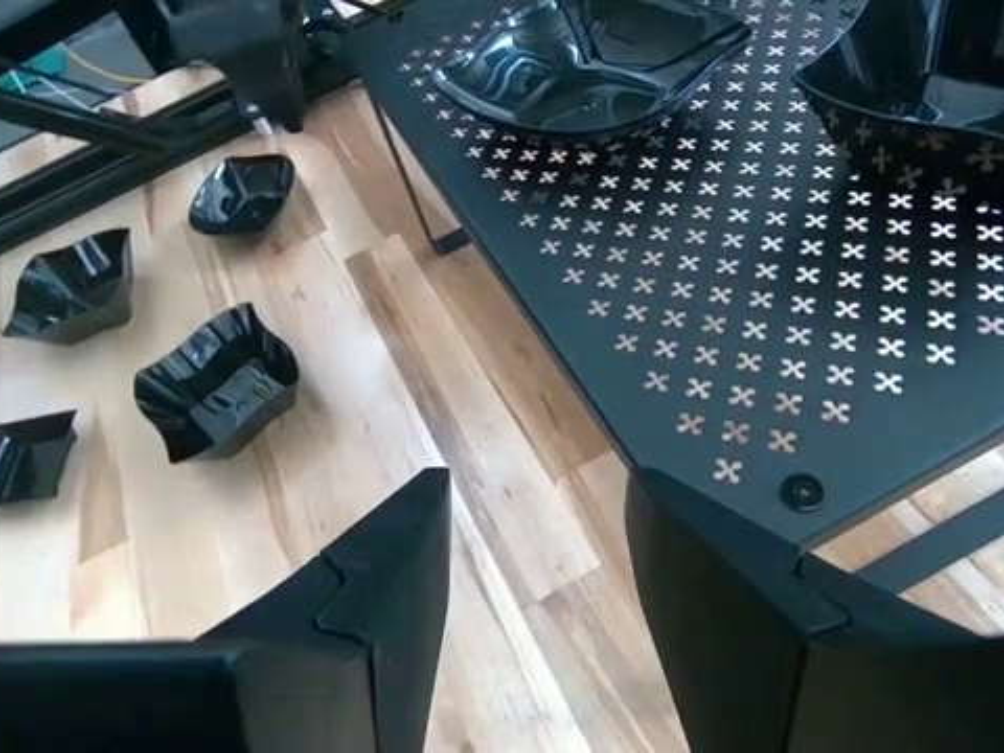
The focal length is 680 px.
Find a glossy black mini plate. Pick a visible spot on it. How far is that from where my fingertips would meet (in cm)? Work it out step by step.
Where the fingertips would meet: at (549, 491), depth ≈ 10.9 cm
Glossy black mini plate: at (216, 388), depth ≈ 42.3 cm
Forward = object depth − fingertip depth = 42.3 − 10.9 = 31.4 cm
Right of the fingertips ≈ -17.8 cm
Down from the fingertips ≈ -1.1 cm
Total distance = √(forward² + right² + down²) = √(31.4² + (-17.8)² + (-1.1)²) = 36.1 cm
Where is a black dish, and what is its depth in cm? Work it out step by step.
Position in the image: (588, 65)
Edge pixels: (436, 71), (712, 71)
Span in pixels = 712 − 436 = 276 px
Physical span ≈ 10.4 cm
Distance from the camera = focal length × physical span / span in pixels = 680 × 10.4 / 276 = 25.6 cm
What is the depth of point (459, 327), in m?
0.42
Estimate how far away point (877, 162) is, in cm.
20.1
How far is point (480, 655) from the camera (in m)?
0.31
